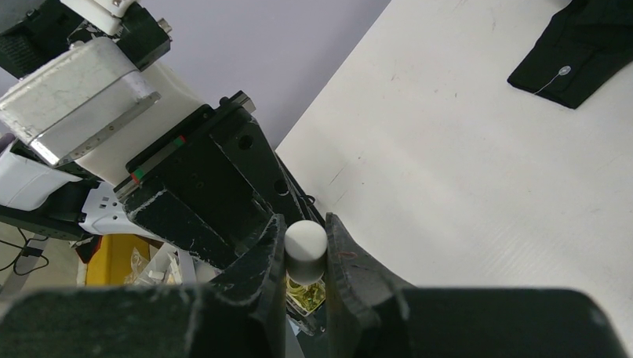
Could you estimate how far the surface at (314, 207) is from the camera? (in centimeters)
57.6 cm.
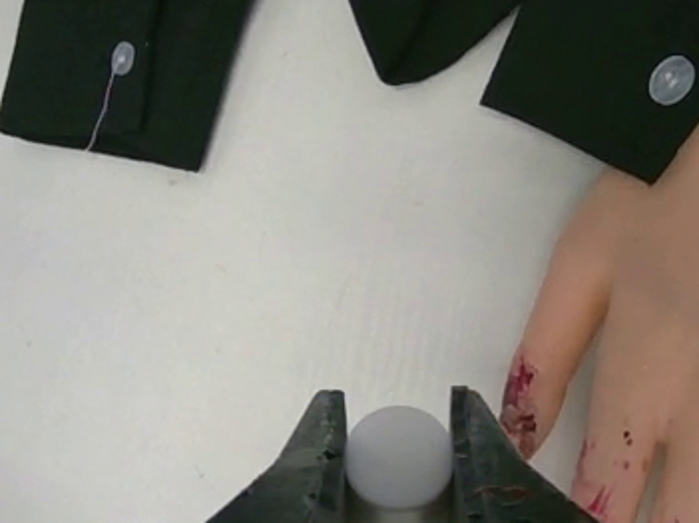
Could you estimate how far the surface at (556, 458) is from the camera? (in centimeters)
23.0 cm.
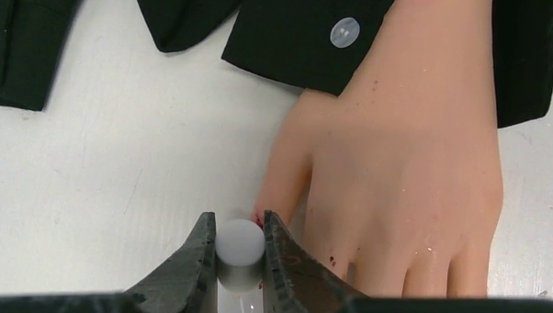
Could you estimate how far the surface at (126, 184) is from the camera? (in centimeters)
19.0 cm.
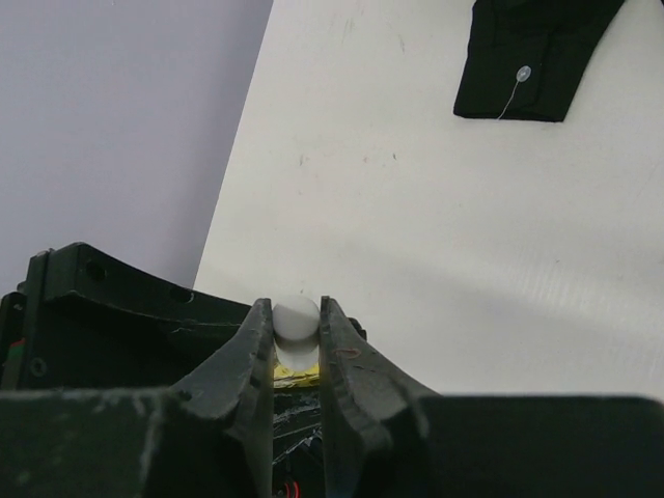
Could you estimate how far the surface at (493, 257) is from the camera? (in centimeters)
35.1 cm.
